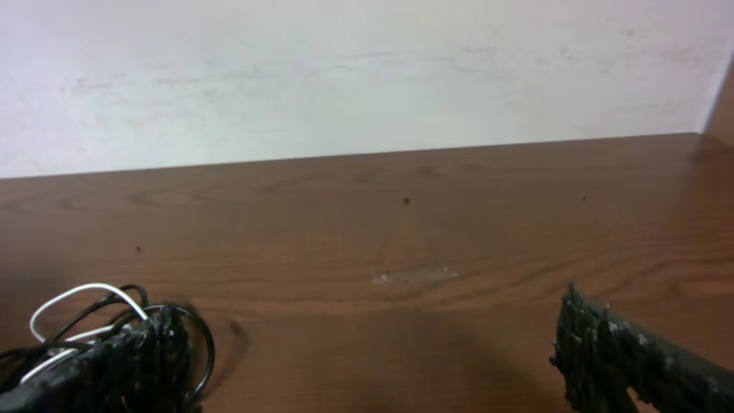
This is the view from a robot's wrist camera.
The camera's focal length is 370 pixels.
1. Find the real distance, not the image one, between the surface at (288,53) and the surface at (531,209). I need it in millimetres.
389
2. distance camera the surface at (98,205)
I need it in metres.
0.538
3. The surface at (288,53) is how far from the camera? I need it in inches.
20.9
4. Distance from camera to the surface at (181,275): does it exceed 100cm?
No.
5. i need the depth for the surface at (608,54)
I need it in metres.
0.538
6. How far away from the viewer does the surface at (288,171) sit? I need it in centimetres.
58.0
